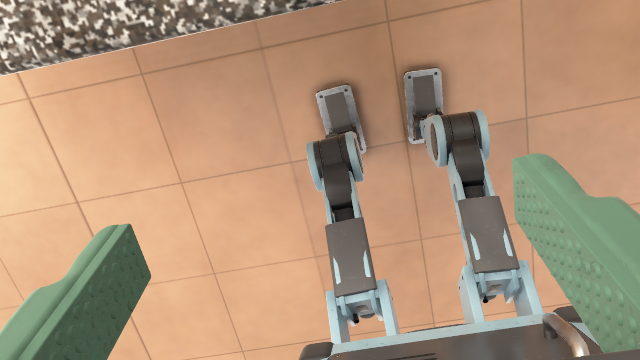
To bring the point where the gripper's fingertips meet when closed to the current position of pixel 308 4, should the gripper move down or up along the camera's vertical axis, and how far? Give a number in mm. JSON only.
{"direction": "up", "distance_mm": 147}

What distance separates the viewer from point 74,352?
0.117 m

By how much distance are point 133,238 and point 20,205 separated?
5.219 feet

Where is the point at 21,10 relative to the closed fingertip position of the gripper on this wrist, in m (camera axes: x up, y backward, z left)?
(0.144, -0.248, 0.232)

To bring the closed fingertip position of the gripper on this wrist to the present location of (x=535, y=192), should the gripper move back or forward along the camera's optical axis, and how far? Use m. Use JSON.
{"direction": "back", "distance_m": 0.026}

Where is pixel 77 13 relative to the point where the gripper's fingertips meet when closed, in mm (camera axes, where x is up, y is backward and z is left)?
(141, -248, 188)

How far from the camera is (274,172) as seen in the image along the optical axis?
1.448 meters

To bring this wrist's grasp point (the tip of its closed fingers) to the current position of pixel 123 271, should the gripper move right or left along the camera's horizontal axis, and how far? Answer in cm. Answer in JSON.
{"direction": "left", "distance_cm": 5.5}

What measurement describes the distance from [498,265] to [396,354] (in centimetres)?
27.6

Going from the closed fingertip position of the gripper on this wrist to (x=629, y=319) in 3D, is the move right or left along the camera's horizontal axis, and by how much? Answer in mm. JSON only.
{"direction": "right", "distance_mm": 52}

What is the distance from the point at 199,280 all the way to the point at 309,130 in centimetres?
61.0

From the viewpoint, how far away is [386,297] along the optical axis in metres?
0.760

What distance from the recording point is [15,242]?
157.0 centimetres

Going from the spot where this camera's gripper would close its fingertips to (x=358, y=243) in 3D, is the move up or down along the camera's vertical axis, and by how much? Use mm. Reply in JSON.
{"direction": "down", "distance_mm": 88}

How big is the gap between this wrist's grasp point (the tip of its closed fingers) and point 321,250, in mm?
1418

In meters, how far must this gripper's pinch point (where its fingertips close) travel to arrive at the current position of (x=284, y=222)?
1.373

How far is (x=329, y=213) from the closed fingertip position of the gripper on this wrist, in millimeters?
704

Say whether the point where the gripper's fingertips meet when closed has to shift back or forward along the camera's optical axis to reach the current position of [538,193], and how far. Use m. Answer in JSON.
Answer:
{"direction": "back", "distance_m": 0.028}

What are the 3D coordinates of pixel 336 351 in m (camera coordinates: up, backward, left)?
(-0.198, -0.595, -0.019)

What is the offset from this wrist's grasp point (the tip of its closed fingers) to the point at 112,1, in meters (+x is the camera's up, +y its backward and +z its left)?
(0.149, -0.244, 0.159)
